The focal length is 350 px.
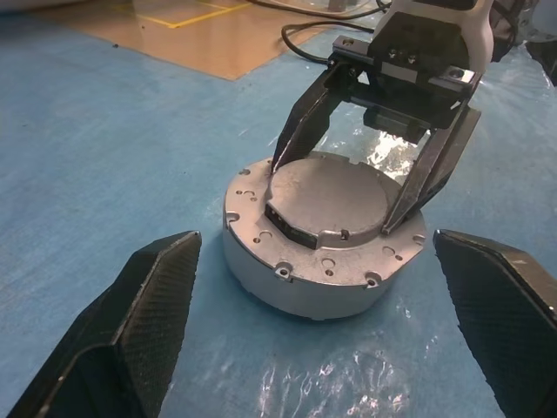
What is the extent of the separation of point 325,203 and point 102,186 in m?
0.141

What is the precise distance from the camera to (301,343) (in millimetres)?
147

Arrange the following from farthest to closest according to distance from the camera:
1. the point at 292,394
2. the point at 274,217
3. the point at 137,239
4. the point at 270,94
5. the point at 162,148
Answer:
the point at 270,94 > the point at 162,148 > the point at 137,239 > the point at 274,217 > the point at 292,394

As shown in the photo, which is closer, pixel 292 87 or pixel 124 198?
pixel 124 198

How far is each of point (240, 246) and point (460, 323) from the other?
0.287 feet

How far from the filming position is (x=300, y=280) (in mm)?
135

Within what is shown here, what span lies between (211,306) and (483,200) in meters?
0.198

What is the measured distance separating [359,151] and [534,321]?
22.6cm

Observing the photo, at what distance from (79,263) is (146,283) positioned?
0.121 m

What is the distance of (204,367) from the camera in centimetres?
13.5

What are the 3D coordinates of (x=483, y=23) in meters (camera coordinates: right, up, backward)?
(0.094, 0.089, -0.159)

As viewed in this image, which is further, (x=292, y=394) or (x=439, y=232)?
(x=292, y=394)

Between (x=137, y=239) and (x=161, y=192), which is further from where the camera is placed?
(x=161, y=192)

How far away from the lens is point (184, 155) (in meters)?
0.243

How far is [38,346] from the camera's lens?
13.5cm

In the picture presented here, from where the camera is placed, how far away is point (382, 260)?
144 mm

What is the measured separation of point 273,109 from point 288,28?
247mm

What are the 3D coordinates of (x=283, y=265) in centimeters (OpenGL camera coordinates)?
(0.1, -2.1, -13.9)

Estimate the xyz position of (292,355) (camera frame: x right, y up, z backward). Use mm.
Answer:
(5, -59, -142)

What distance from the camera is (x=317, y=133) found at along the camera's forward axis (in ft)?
0.650

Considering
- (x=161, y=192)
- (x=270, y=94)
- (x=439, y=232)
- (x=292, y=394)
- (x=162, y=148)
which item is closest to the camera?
(x=439, y=232)

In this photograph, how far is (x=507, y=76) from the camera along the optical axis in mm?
455

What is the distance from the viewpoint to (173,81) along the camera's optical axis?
332 millimetres
